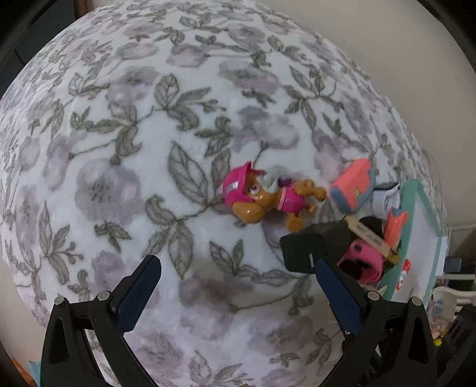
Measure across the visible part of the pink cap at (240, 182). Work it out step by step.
True span ≈ 2.9 cm
Edges: (234, 202), (247, 161)
Apparent span = sqrt((247 - 234)^2 + (202 - 161)^2) = 43 px
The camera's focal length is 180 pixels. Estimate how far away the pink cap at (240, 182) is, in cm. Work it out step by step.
Depth = focal length * true span / apparent span = 180 * 2.9 / 43 = 12.1 cm
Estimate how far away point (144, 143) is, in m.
0.141
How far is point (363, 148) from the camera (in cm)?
20.1
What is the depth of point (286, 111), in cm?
17.8
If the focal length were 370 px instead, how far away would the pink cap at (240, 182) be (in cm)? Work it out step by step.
Depth = focal length * true span / apparent span = 370 * 2.9 / 43 = 25.0 cm
